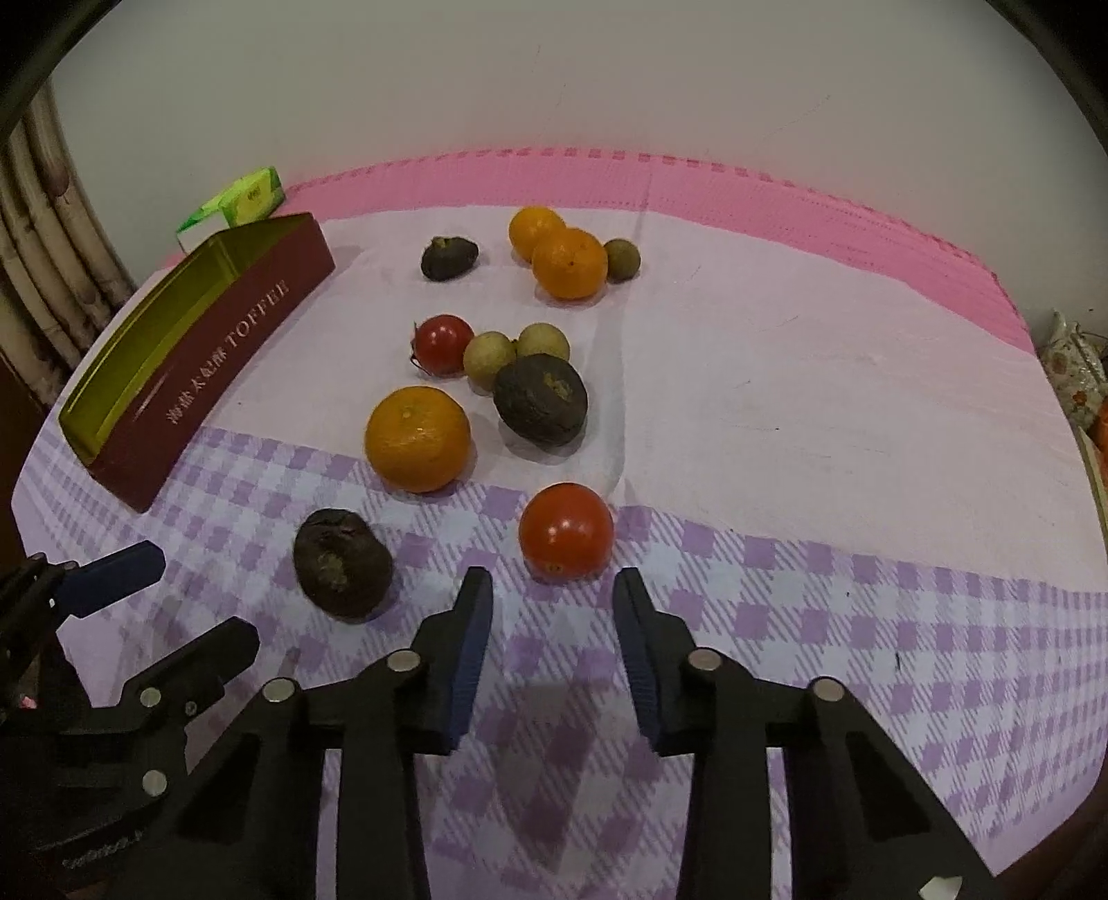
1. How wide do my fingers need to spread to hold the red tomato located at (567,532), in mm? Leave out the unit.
30
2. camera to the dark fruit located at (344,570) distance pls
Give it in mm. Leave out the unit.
126
